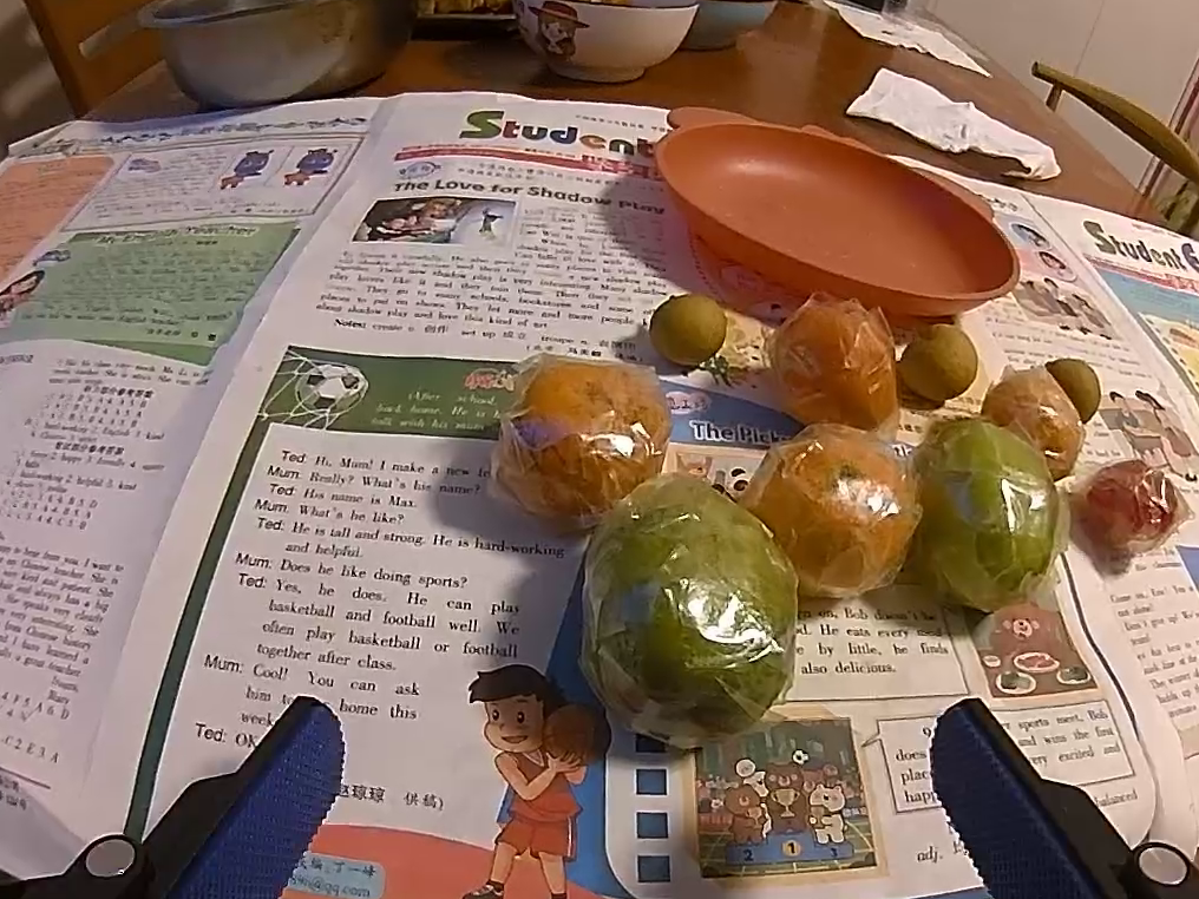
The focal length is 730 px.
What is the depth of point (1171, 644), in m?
0.180
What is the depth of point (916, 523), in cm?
16.1
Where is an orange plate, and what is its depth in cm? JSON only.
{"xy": [806, 208], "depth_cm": 29.6}
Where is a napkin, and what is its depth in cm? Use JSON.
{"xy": [924, 112], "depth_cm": 45.2}
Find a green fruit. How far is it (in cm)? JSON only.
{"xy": [688, 629], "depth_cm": 12.5}
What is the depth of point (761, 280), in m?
0.262
